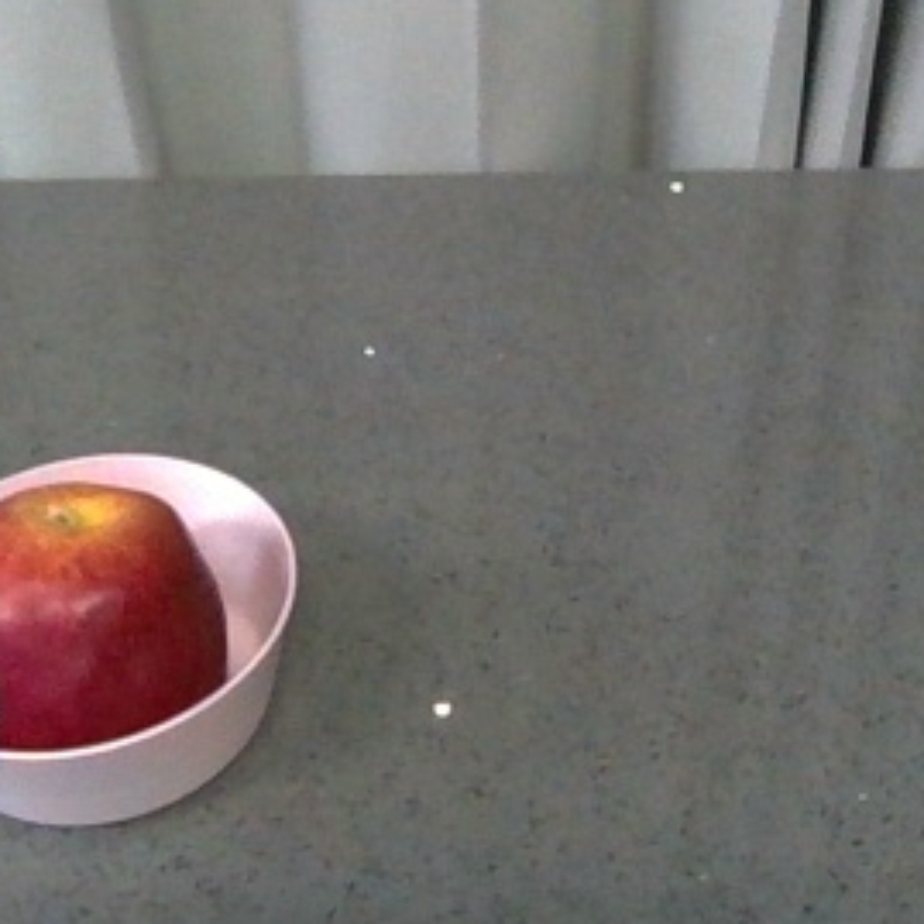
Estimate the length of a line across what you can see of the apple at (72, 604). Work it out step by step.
True size ≈ 7.3 cm
Edge pixels: (16, 492), (135, 728)
Size in pixels = √((135 - 16)² + (728 - 492)²) = 264 px
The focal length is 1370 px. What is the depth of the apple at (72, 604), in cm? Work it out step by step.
Distance = focal length · true size / size in pixels = 1370 · 7.3 / 264 = 37.9 cm
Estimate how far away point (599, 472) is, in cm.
51.0
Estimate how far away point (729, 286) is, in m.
0.635
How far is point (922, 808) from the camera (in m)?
0.377
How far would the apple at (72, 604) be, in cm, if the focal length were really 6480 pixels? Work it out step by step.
Distance = focal length · true size / size in pixels = 6480 · 7.3 / 264 = 179.2 cm
